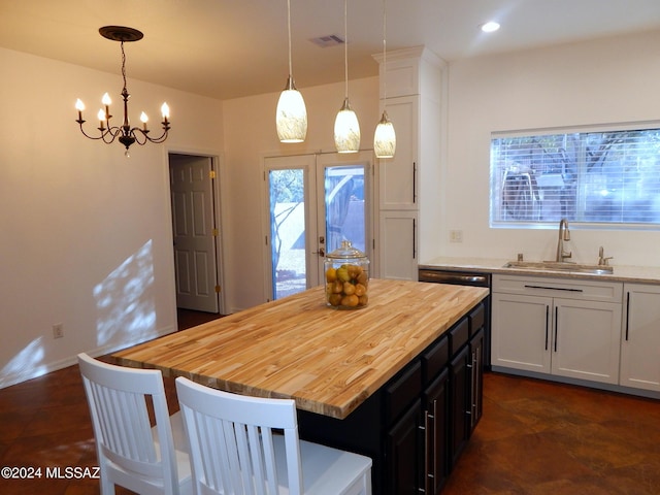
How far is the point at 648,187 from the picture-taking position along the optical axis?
379cm

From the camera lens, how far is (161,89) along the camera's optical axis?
498 cm

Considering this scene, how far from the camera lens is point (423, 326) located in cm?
206

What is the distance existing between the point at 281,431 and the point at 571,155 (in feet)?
11.1

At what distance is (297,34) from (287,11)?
0.42 meters

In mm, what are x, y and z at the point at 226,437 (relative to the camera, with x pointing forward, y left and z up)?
(1286, 283, -520)

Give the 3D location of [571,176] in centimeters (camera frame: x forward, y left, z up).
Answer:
(408, -210, 61)

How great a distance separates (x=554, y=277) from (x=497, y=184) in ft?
3.84

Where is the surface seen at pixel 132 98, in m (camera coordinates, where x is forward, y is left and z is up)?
(4.71, 1.97, 1.49)

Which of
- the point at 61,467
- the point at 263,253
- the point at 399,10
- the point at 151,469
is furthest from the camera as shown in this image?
the point at 263,253

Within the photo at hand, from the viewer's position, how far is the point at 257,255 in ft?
18.8

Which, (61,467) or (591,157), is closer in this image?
(61,467)

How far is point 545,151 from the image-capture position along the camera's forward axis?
13.7ft

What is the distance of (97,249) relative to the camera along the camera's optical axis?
14.6ft

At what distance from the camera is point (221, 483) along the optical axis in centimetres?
135

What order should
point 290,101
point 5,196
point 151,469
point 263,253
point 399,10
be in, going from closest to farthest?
point 151,469
point 290,101
point 399,10
point 5,196
point 263,253

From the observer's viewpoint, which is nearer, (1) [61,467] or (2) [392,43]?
(1) [61,467]

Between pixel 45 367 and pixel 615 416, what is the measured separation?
4446 millimetres

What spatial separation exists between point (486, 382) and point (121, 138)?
340 centimetres

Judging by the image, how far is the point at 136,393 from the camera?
145 cm

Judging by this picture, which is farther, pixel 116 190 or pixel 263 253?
pixel 263 253

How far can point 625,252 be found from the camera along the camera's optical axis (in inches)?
151

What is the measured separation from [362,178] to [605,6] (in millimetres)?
2485
